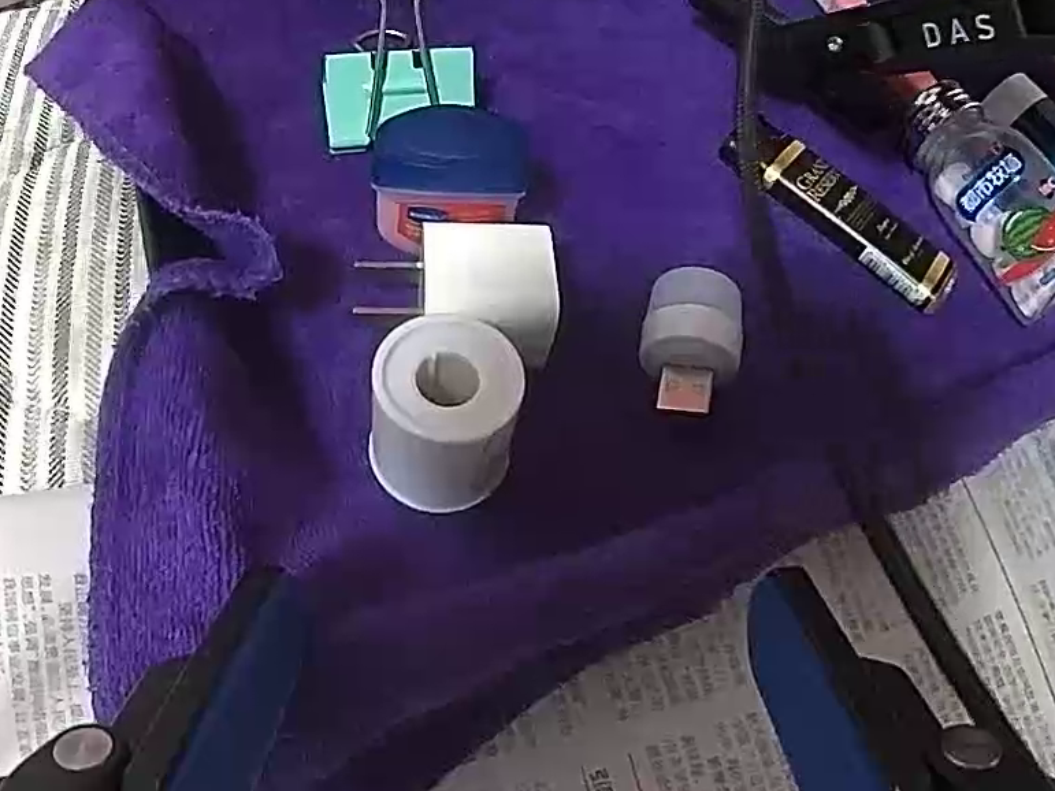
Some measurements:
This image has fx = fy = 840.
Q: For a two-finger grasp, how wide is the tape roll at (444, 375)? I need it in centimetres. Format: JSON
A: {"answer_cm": 2.6}
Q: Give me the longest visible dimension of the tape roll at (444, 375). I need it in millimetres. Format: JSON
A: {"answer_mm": 40}
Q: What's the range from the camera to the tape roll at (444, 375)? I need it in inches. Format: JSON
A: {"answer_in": 6.4}
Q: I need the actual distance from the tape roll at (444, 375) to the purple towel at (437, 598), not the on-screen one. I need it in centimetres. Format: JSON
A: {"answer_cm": 4.6}
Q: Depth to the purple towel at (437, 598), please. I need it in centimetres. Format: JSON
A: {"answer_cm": 13.5}
